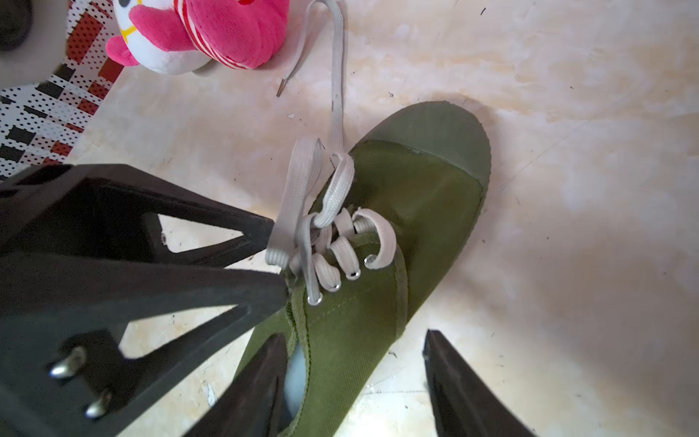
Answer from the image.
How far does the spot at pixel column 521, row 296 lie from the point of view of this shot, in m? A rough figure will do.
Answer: About 0.16 meters.
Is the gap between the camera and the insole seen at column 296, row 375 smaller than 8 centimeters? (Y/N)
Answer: N
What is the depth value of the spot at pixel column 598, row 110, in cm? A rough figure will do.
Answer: Roughly 16 centimeters.
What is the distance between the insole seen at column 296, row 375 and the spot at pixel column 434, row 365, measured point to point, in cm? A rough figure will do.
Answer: That's roughly 9 centimeters.
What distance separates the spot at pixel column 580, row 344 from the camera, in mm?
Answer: I'd estimate 142 millimeters.
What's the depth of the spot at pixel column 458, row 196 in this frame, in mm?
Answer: 147 millimeters.
